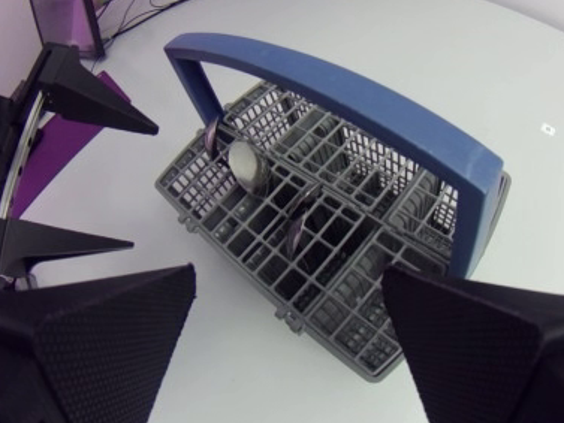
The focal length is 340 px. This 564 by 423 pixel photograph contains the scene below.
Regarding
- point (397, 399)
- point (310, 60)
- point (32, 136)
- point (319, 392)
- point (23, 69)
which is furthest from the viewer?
point (23, 69)

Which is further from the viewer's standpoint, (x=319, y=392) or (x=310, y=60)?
(x=319, y=392)

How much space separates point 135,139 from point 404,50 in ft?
1.43

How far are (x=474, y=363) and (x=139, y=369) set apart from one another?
80mm

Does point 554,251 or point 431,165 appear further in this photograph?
point 554,251

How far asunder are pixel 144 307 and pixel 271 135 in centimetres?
19.2

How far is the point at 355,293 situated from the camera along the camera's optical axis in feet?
0.59

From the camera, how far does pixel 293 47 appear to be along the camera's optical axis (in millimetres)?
503

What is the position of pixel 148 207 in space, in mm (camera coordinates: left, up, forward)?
(172, 4, 418)

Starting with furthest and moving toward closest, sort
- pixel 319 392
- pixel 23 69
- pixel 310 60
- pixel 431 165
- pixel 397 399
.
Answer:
pixel 23 69 → pixel 319 392 → pixel 397 399 → pixel 310 60 → pixel 431 165

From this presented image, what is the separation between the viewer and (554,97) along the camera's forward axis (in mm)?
318

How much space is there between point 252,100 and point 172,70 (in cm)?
39.5

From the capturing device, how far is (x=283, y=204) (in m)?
0.22

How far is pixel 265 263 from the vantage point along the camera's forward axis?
0.20 m

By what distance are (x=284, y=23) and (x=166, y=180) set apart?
1.459 ft

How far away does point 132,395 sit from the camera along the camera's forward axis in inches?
2.74

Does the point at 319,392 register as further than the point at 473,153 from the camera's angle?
Yes

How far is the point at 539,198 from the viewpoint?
27.3 centimetres

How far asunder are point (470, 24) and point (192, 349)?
593 millimetres

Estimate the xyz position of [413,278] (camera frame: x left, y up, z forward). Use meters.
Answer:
(-0.037, -0.019, 0.089)

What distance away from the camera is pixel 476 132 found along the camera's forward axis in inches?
13.07

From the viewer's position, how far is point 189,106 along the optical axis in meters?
0.50

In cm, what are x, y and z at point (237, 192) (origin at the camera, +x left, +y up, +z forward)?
(3.1, 1.3, 23.3)
